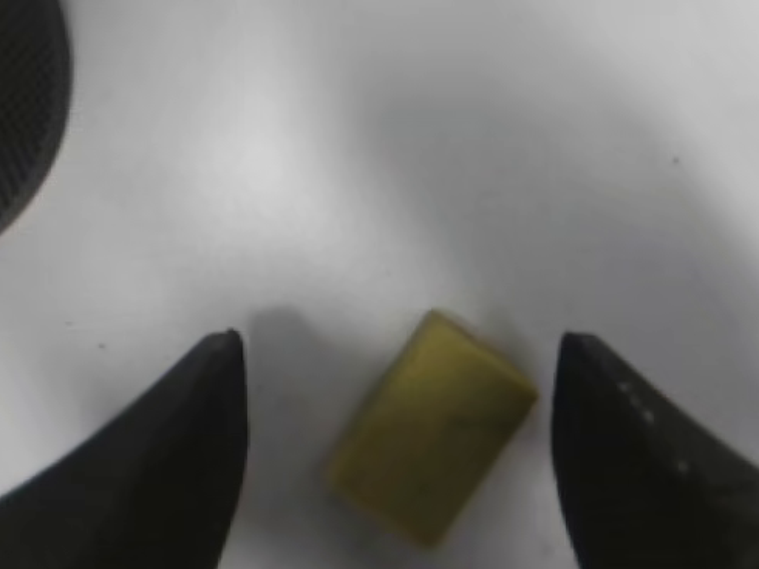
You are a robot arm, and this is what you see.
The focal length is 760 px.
Seen from the wrist camera, the yellow-tan eraser is offset from the fingertips by 0.6 centimetres right.
Measured in the wrist cam image, the yellow-tan eraser's vertical distance from the end effector's aim line is 1.0 centimetres down.
The distance between the camera and the yellow-tan eraser comes out to 12.9 centimetres.
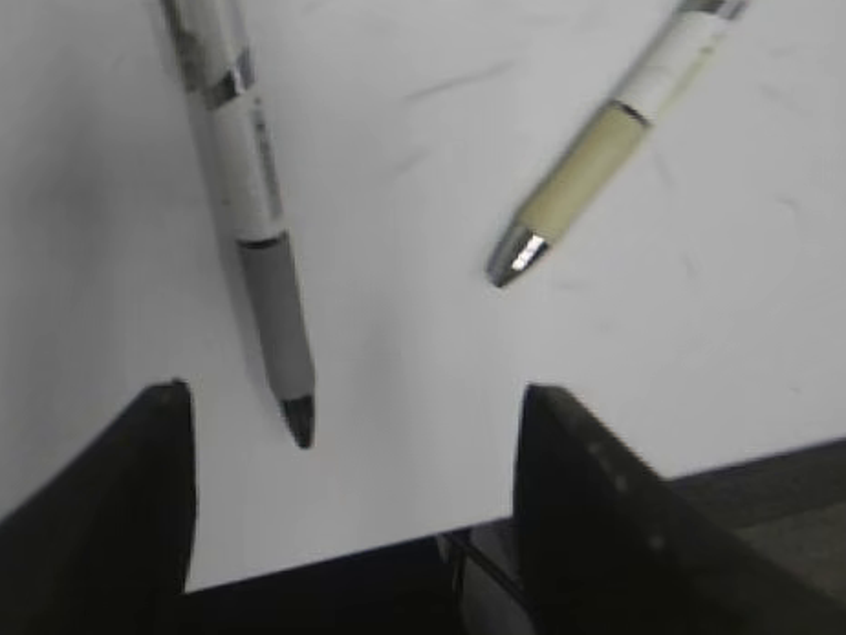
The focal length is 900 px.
Seen from the wrist camera, the grey-white pen near x=227, y=132 is offset from the fingertips by 2.7 centimetres left.
Measured in the wrist cam image, the beige pen near x=656, y=68's vertical distance from the end effector's aim line is 2.5 centimetres up.
The distance between the camera and the grey-white pen near x=227, y=132 comes out to 19.8 centimetres.
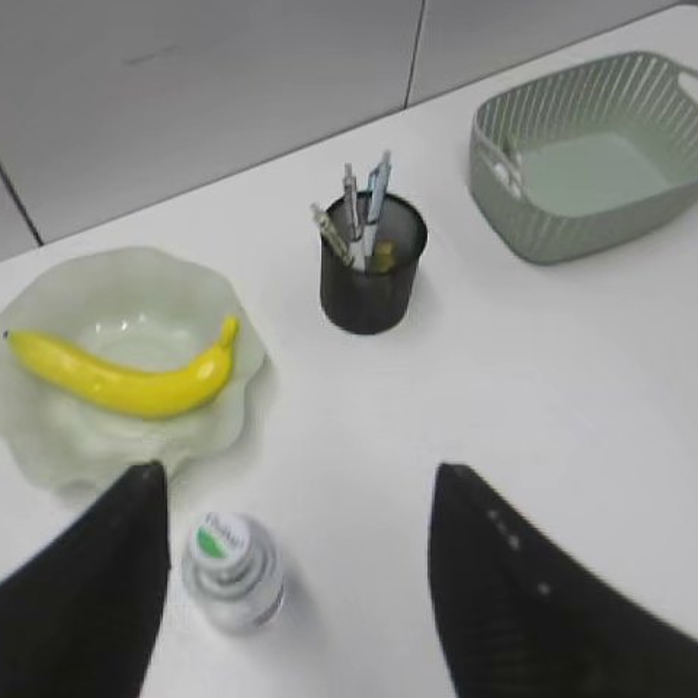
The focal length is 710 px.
Seen from the wrist camera, the bottle is offset from the fingertips by 3.0 centimetres left.
Measured in the wrist cam image, the bottle's vertical distance from the end effector's aim line is 17.7 centimetres down.
The distance between the camera and the bottle comes out to 36.9 centimetres.
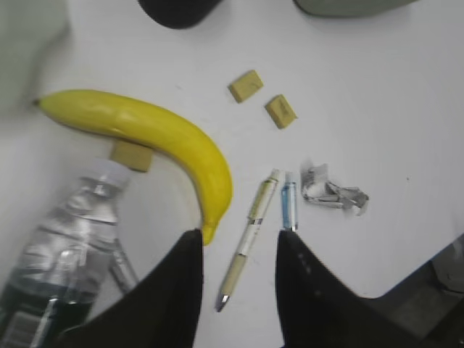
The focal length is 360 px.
Seen from the wrist camera, the beige pen is offset from the fingertips by 1.0 centimetres right.
The distance between the camera and the beige pen comes out to 35.2 centimetres.
